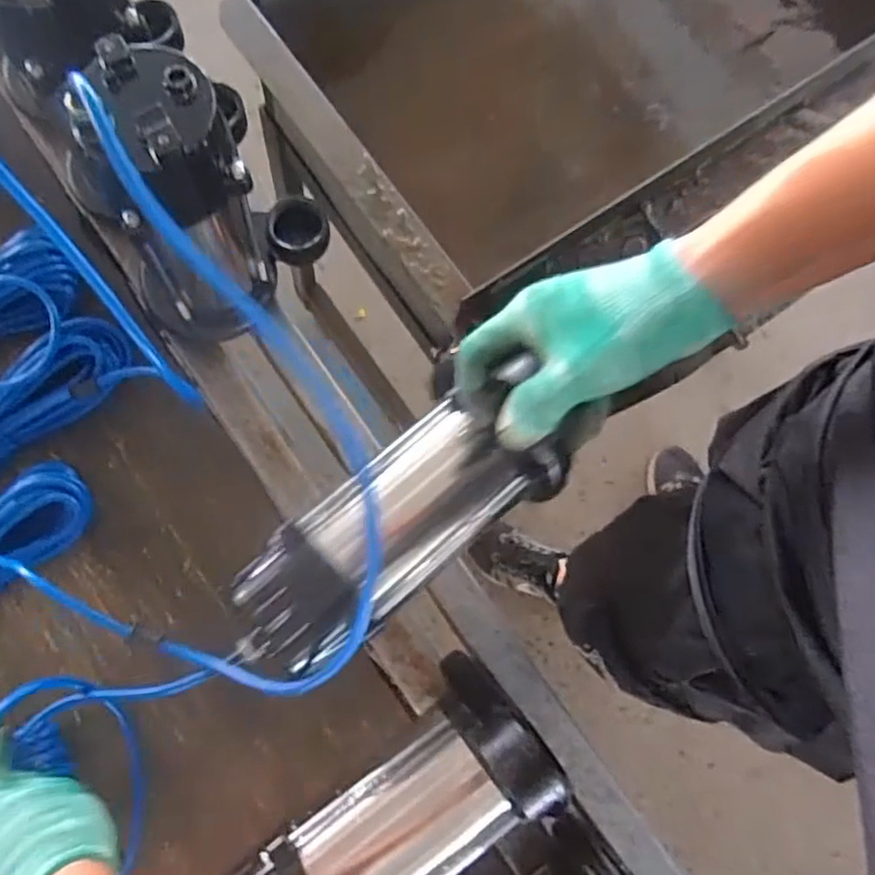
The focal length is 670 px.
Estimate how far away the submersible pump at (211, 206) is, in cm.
50.1
